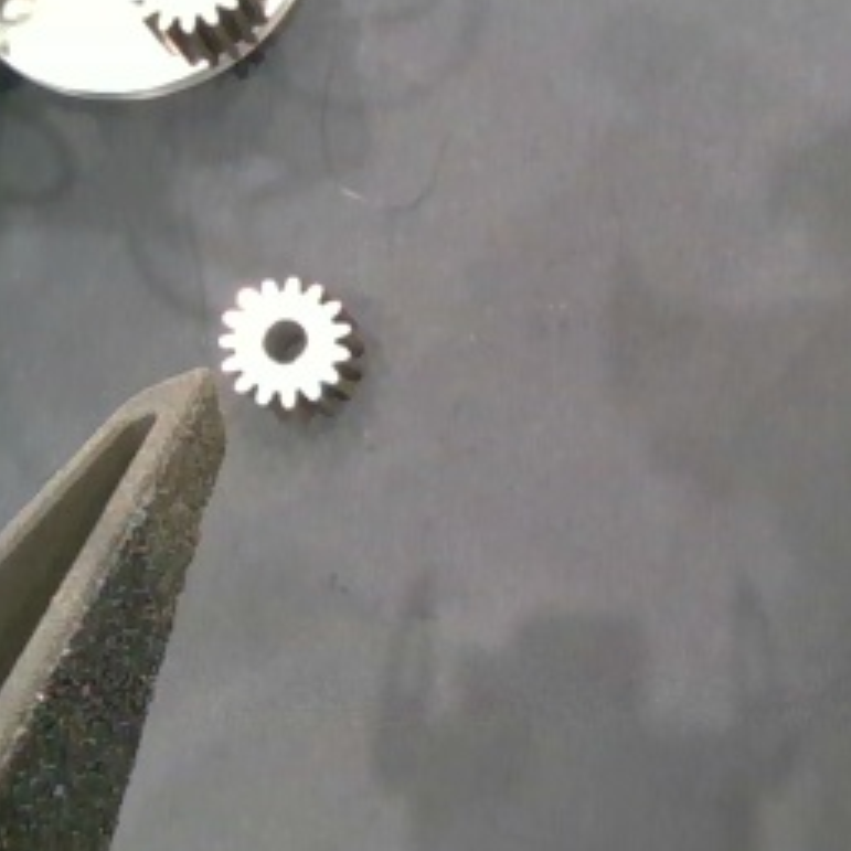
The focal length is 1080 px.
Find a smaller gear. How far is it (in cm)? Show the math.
Pixel: (293, 339)
Opposite edges: (223, 346), (362, 346)
Span in pixels = 362 - 223 = 139 px
Actual span ≈ 4.4 cm
Distance = focal length × actual span / span in pixels = 1080 × 4.4 / 139 = 34.2 cm
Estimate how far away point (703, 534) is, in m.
0.353
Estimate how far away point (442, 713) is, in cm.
34.9
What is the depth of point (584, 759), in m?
0.346
